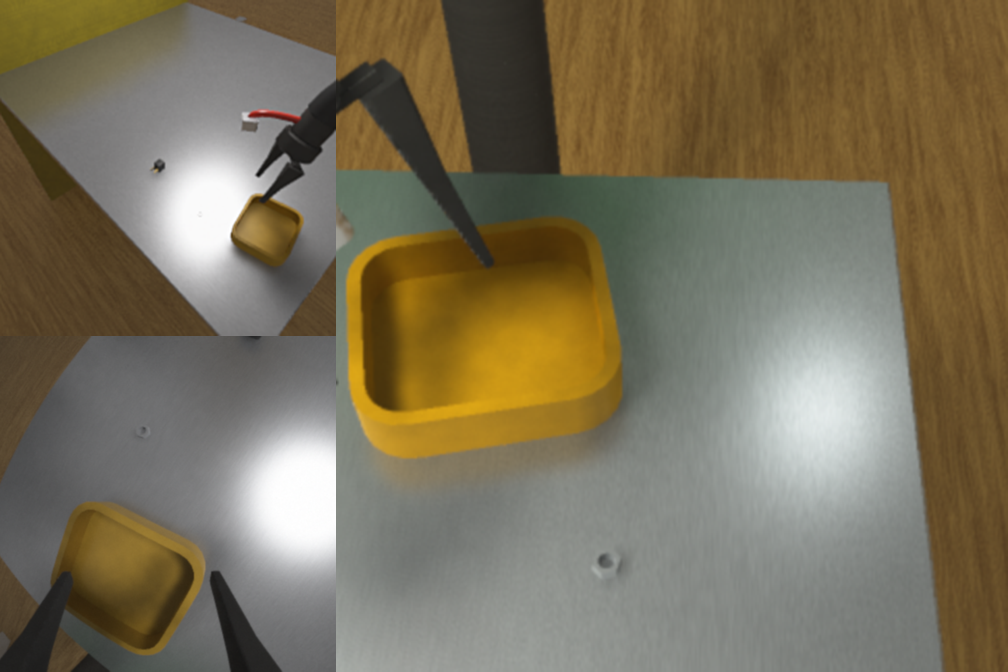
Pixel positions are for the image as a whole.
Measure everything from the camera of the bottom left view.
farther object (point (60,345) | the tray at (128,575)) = point (60,345)
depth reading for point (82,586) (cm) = 24.5
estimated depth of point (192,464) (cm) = 22.0
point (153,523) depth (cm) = 22.6
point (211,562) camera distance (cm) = 21.7
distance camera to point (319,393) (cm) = 18.9
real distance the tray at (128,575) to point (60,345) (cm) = 170.8
